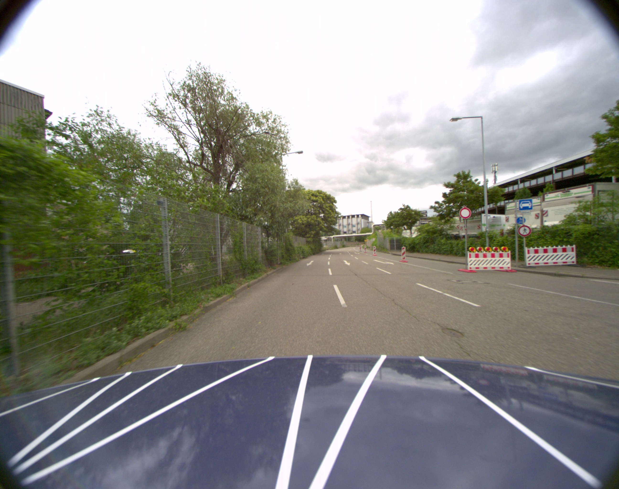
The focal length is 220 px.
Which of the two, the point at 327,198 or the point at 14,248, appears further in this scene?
the point at 327,198

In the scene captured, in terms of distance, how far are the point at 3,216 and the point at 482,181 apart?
27.6 m

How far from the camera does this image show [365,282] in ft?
28.5

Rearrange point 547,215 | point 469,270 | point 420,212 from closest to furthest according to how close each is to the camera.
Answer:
point 469,270 → point 547,215 → point 420,212

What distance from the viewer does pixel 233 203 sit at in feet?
44.6

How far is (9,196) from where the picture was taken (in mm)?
2296

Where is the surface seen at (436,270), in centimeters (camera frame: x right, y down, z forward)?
(708, 131, 1222)

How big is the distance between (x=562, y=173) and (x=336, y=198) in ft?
139

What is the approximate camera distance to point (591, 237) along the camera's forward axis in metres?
10.9

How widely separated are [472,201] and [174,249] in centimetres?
2258

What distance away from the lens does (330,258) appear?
2203cm

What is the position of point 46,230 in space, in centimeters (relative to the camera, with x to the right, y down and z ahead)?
(-338, -21, 278)

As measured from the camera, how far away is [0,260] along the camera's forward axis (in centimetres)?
217

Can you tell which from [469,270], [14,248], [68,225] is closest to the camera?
[14,248]

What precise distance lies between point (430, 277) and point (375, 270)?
313 centimetres

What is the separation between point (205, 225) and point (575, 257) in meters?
17.8

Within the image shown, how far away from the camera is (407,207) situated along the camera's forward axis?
35.4 meters

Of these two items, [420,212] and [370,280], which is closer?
[370,280]

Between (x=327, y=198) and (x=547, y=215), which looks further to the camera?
(x=327, y=198)

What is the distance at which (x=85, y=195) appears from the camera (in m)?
2.91

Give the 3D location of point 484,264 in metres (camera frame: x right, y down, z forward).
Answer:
(10.82, 1.12, 13.56)

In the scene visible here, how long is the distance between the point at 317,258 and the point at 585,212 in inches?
733

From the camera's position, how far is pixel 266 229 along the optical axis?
1366 centimetres
